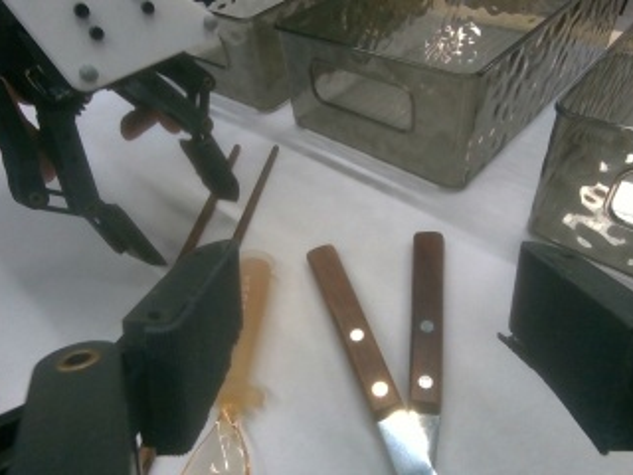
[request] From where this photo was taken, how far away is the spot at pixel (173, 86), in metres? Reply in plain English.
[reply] From the viewpoint of this photo, the spot at pixel (173, 86) is 0.225 m away.
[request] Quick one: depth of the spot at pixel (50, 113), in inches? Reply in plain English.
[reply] Looking through the camera, the spot at pixel (50, 113) is about 7.4 in away.
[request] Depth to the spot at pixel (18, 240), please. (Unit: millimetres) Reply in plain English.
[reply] Along the camera's viewing axis, the spot at pixel (18, 240) is 288 mm out.
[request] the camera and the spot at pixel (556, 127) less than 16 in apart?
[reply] yes
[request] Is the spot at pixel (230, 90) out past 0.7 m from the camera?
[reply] no
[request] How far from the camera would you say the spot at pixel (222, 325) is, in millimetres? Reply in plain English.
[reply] Along the camera's viewing axis, the spot at pixel (222, 325) is 88 mm out.
